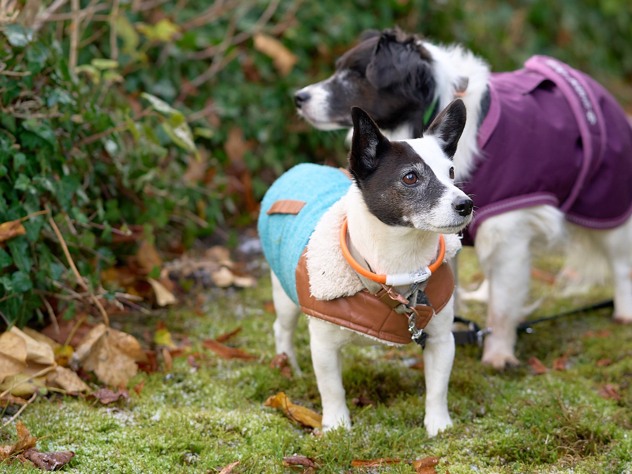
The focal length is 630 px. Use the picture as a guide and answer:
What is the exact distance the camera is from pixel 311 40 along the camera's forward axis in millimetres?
5032

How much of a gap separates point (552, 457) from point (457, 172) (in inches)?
49.5

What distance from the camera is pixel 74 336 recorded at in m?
3.09

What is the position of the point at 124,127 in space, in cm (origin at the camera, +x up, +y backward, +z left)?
(58, -333, 101)

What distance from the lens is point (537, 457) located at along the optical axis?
2334 mm

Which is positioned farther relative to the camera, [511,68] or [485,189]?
[511,68]

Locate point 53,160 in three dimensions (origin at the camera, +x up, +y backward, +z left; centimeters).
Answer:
(37, -309, 128)

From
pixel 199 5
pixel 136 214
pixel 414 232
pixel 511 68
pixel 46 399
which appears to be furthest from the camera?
pixel 511 68

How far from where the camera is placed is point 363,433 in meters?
2.49

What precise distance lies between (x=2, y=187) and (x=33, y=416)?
3.51 feet

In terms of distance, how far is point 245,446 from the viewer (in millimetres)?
2428

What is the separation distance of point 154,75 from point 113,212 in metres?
1.37

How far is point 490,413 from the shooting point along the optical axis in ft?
8.68

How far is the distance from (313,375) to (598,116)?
1.93m

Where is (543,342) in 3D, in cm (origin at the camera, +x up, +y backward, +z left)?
(-57, -341, -124)

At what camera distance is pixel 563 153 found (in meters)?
3.00

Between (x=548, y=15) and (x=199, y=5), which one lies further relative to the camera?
(x=548, y=15)

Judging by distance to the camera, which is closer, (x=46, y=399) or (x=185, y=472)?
(x=185, y=472)

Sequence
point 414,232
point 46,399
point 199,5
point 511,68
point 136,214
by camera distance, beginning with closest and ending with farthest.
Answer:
point 414,232
point 46,399
point 136,214
point 199,5
point 511,68

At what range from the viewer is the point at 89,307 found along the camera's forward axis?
3.31m

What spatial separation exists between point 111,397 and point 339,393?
101 centimetres

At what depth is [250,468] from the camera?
2.29 m

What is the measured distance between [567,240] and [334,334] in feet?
5.60
